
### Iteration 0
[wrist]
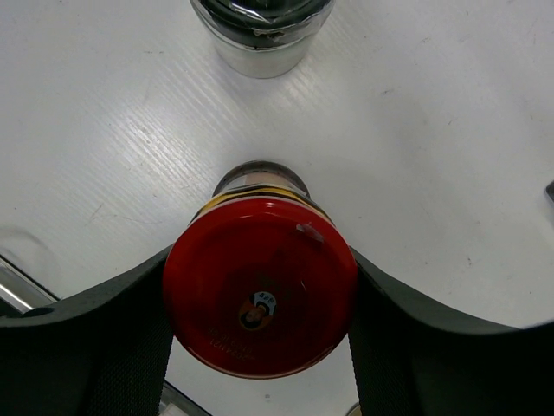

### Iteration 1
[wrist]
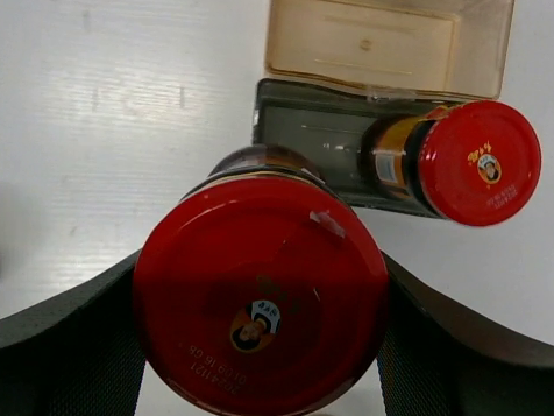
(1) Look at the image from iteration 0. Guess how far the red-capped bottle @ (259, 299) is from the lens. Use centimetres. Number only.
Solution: 10.8
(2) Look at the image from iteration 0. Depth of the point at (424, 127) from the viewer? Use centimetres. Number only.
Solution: 23.0
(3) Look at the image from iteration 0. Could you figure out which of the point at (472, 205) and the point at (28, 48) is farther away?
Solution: point at (472, 205)
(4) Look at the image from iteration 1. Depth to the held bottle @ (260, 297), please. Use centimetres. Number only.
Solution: 10.8
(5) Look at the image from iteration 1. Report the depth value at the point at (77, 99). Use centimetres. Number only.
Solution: 33.6
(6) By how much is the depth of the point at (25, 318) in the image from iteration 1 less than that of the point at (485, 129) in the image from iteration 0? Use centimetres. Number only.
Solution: 14.3
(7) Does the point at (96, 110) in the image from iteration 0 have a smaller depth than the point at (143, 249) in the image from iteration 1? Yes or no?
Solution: no
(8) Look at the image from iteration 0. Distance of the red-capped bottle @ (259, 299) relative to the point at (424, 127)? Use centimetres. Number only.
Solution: 18.3
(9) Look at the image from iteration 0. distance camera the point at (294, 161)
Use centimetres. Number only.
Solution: 23.1
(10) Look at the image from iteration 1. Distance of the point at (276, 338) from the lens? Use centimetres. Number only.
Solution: 11.0
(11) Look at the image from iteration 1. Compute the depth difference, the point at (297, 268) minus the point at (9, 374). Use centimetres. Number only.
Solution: 3.7
